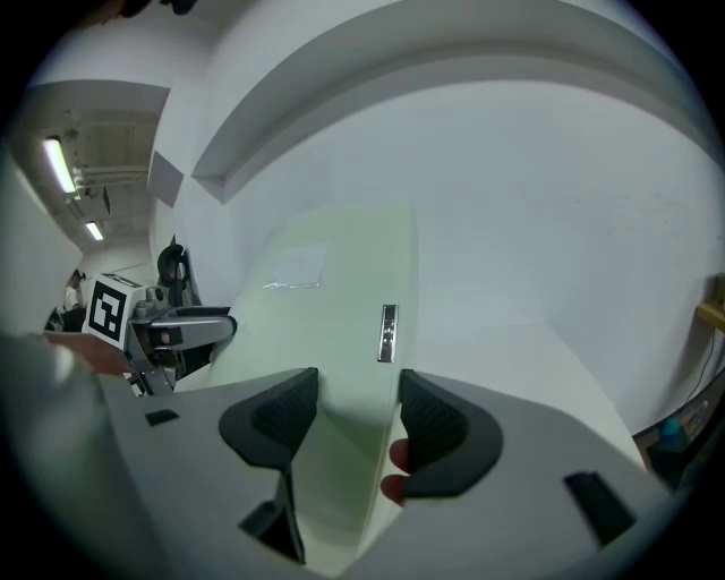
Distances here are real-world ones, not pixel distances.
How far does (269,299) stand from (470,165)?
1.368 feet

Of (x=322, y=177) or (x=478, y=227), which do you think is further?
(x=322, y=177)

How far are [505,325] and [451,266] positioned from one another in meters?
0.185

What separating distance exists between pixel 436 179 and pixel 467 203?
3.14 inches

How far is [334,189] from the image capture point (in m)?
0.404

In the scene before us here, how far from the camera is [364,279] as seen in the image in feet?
0.441

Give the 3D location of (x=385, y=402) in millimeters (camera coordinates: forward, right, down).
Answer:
(99, 14, 77)

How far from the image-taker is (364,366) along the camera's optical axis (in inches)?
4.34

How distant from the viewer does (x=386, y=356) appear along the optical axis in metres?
0.110

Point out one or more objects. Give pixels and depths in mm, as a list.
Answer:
- folder (330, 296): 136 mm

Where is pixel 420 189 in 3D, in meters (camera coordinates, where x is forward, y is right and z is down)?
(0.324, 0.121, -0.205)

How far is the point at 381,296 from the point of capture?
12.6cm

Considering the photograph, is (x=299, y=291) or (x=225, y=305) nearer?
(x=299, y=291)

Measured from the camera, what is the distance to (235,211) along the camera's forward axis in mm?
612

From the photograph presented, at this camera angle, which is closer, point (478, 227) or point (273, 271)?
point (273, 271)

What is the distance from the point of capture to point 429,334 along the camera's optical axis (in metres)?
0.383

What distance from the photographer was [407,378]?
0.094 metres

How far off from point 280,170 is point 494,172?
589 mm
